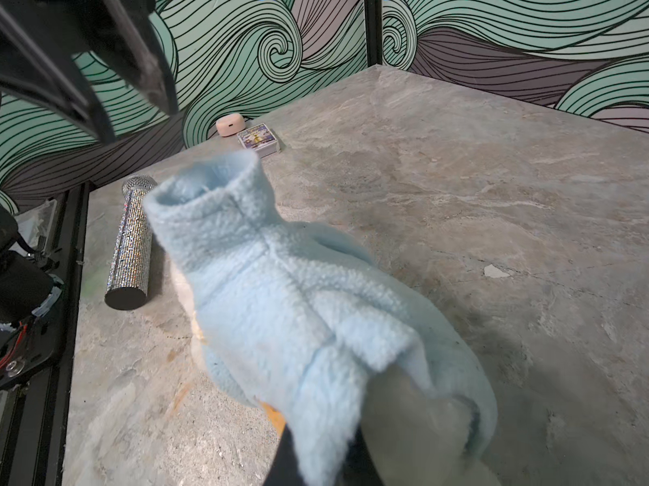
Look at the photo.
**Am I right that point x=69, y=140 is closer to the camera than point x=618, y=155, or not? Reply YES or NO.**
NO

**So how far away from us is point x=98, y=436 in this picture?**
Approximately 23 cm.

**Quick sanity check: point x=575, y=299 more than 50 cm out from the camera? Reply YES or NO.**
NO

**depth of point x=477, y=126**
That's 43 cm.

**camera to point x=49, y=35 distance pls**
Roughly 7 cm.

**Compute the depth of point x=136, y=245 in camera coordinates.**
It's 33 cm away.

